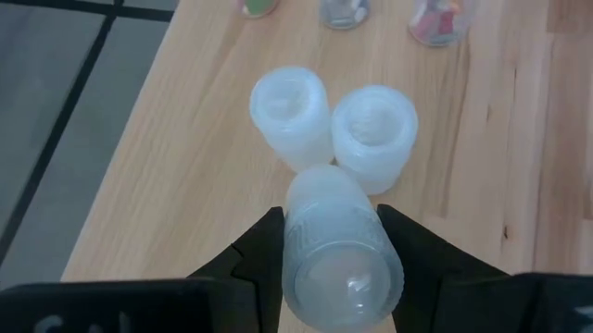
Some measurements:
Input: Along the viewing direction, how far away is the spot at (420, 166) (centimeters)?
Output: 29.9 cm
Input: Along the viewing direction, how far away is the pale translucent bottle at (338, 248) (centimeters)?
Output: 7.4 cm
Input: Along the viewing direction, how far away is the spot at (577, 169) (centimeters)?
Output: 27.1 cm
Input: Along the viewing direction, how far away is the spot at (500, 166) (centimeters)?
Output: 28.5 cm
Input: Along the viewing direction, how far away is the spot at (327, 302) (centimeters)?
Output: 7.7 cm
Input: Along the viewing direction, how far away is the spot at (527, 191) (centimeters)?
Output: 27.5 cm
